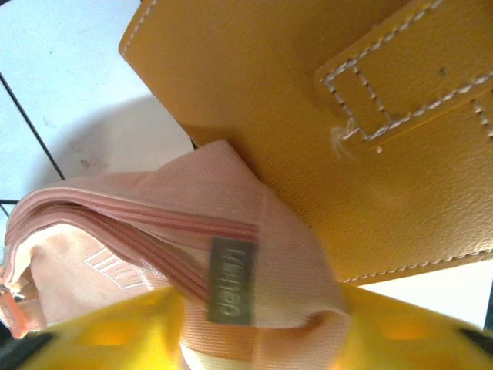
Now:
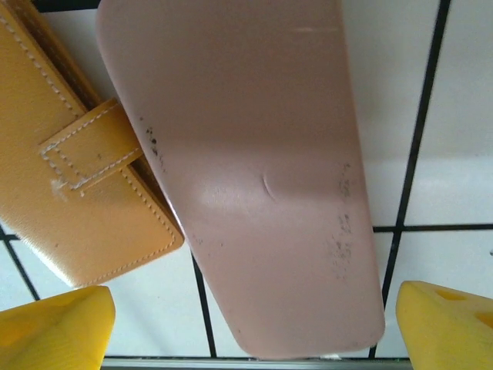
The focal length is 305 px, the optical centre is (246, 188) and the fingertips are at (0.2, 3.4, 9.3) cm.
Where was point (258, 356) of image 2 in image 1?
out of view
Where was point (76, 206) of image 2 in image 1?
[363, 169]
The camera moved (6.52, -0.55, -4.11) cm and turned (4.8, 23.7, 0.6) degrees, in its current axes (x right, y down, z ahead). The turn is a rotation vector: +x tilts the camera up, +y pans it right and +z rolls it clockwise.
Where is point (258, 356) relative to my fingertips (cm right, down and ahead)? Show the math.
In image 1: out of view, so can't triangulate
Depth by eye ≈ 14.9 cm
Right of the camera = (x − centre x) × depth ÷ focal length = (258 − 246) × 14.9 ÷ 305 = 0.6 cm
Down from the camera = (y − centre y) × depth ÷ focal length = (356 − 188) × 14.9 ÷ 305 = 8.2 cm
From the fingertips = (right, down, depth) − fingertips = (0.6, 8.2, 14.9) − (0.2, 3.4, 9.3) = (0.4, 4.8, 5.6) cm
Is that point where the fingertips would close? no
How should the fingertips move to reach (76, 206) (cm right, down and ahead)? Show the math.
In image 1: (363, 169)
Lens distortion: small
With the camera's turn undone = (363, 169) rotated by (-4.8, -23.7, -0.6) degrees = (231, 195)
Parallax in x = 231 − 76 = 155 px
Pixels from centre = 231 − 246 = -15 px
Depth = (focal length × move right − pixels from centre × move ahead) ÷ parallax = (305 × 6.52 − (-15) × (-4.11)) ÷ 155 = (1988.6 − 61.65) ÷ 155 = 1926.95 ÷ 155 = 12.4 cm
Right of the camera = (x − centre x) × depth ÷ focal length = (76 − 246) × 12.4 ÷ 305 = -6.9 cm
Down from the camera = (y − centre y) × depth ÷ focal length = (206 − 188) × 12.4 ÷ 305 = 0.7 cm
From the fingertips = (right, down, depth) − fingertips = (-6.9, 0.7, 12.4) − (0.2, 3.4, 9.3) = (-7.1, -2.7, 3.1) cm
Is that point where the fingertips would close? no
